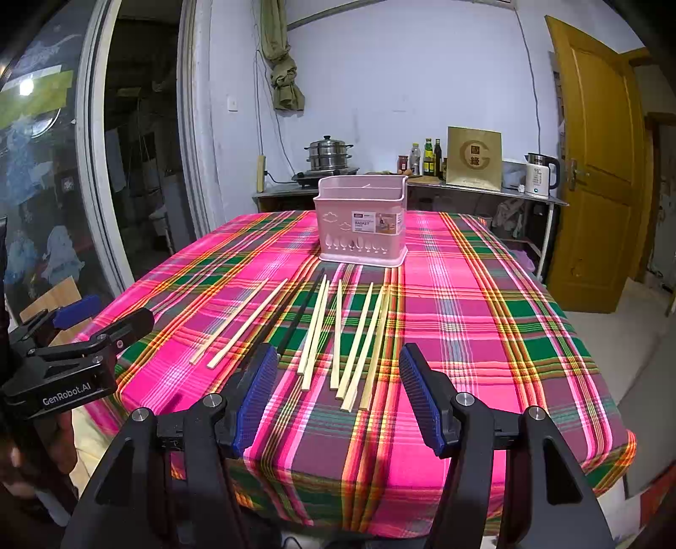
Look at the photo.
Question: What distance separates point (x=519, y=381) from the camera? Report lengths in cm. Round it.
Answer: The camera is 19 centimeters from point (x=519, y=381).

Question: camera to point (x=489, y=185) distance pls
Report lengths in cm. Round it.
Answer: Maybe 109 centimeters.

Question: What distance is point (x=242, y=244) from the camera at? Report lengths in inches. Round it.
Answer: Point (x=242, y=244) sits about 23 inches away.

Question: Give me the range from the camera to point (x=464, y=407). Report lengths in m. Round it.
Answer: Around 0.07 meters.

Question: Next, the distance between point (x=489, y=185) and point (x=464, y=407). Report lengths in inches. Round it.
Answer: 54 inches

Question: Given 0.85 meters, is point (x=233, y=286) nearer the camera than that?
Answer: Yes

